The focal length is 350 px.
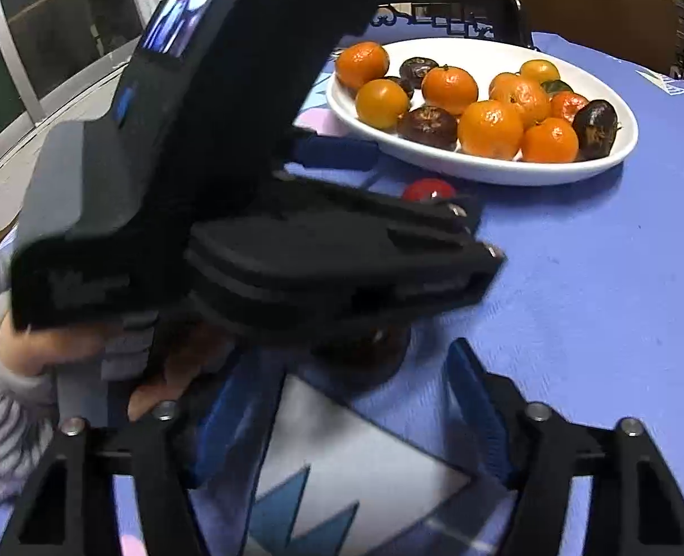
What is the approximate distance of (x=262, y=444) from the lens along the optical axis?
0.418ft

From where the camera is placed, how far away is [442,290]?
8.9 centimetres

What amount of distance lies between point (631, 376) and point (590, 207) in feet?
0.368

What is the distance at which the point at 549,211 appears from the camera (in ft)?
0.578

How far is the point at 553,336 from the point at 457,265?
88 millimetres

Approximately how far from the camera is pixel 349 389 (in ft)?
0.452

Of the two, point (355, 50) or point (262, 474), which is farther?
point (355, 50)

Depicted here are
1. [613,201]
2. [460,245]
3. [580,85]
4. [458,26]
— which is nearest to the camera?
[460,245]

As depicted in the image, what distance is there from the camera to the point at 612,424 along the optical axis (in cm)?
10.2

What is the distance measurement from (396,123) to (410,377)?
0.163 m

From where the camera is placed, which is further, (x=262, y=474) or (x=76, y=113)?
(x=76, y=113)

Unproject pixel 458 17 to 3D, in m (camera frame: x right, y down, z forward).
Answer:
(0.151, -0.337, 0.336)

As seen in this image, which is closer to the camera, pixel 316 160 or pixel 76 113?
pixel 316 160

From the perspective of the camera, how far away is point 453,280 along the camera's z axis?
0.091 m

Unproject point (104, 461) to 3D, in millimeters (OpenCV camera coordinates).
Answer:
(-57, 45, 60)

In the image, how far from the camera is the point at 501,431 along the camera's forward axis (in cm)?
7.3

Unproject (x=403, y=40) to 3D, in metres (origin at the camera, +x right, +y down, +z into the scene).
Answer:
(0.081, -0.314, 0.375)

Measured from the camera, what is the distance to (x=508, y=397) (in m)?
0.083

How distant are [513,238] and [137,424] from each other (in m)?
0.183

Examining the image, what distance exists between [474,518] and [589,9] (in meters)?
1.177

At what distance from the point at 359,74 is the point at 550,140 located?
0.506 ft

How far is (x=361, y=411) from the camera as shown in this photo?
0.131 meters

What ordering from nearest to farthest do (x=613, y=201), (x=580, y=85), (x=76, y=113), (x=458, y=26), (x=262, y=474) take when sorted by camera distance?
(x=262, y=474) → (x=613, y=201) → (x=580, y=85) → (x=458, y=26) → (x=76, y=113)
